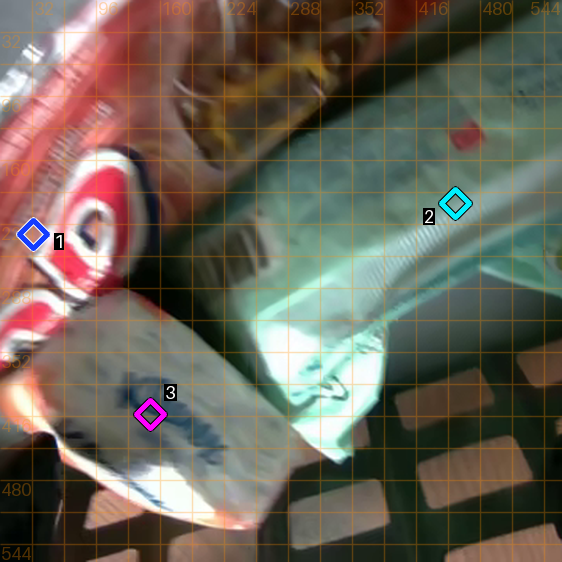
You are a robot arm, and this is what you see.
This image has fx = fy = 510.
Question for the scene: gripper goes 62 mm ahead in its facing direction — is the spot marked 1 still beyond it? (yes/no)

no

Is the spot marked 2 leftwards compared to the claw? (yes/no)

no

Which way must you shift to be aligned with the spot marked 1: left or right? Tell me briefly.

Going by the photo, left.

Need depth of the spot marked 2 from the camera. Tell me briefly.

93 mm.

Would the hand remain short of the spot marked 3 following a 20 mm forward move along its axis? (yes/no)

no

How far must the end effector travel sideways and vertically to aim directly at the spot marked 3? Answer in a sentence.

Go 29 mm to the left and 5 mm up.

